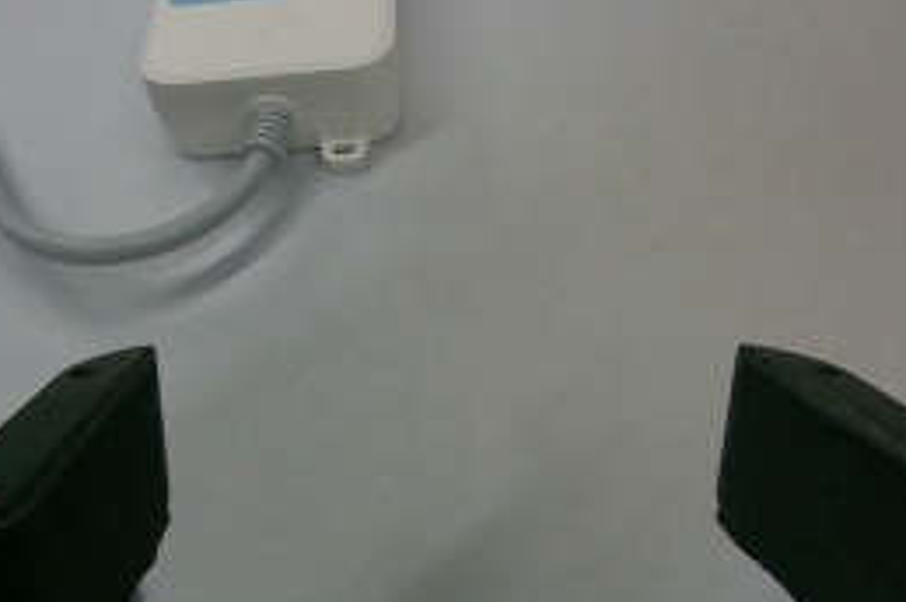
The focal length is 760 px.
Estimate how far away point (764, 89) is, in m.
0.219
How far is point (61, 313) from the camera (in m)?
0.201
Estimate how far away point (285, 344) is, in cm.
18.9
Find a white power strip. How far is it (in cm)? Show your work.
Pixel: (274, 8)
Edges: (148, 43), (397, 43)
Apparent span = 397 - 148 = 249 px
True span ≈ 6.9 cm
Distance = focal length × true span / apparent span = 760 × 6.9 / 249 = 21.1 cm
